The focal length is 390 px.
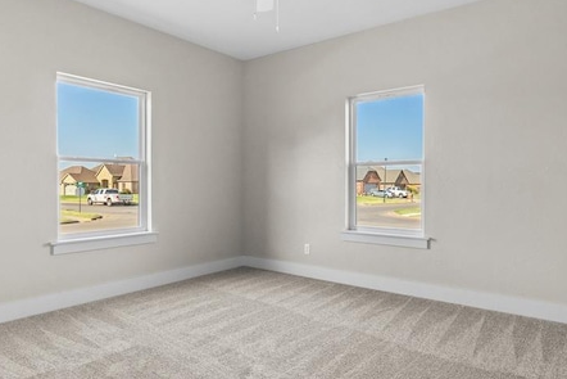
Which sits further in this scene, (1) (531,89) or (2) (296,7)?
(2) (296,7)

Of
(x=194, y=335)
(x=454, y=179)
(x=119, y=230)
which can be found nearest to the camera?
(x=194, y=335)

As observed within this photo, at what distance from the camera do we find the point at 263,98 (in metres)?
5.16

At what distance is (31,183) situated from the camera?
11.5 ft

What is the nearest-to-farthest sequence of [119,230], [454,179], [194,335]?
[194,335] → [454,179] → [119,230]

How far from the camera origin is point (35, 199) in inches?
139

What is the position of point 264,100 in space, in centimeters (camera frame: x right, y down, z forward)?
(-23, -116, 515)

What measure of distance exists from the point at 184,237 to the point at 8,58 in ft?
7.69

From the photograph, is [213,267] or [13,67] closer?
[13,67]

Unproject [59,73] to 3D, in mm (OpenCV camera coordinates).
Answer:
(-1991, -1033, 3674)

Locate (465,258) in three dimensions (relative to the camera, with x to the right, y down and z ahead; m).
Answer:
(1.70, 0.65, 3.51)

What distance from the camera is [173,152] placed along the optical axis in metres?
4.57

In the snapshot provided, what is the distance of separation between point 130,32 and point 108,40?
264 millimetres

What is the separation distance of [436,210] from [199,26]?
3115mm

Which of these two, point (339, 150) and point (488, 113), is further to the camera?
point (339, 150)

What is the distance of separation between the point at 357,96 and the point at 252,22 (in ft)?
4.48

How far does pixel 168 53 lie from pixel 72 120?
4.24ft

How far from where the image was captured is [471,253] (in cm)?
347

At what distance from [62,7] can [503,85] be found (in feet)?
13.1

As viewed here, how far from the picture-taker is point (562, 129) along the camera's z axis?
9.87 ft

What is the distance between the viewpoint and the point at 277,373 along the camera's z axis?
2339 millimetres

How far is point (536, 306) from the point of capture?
10.2 feet

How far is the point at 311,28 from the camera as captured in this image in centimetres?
422
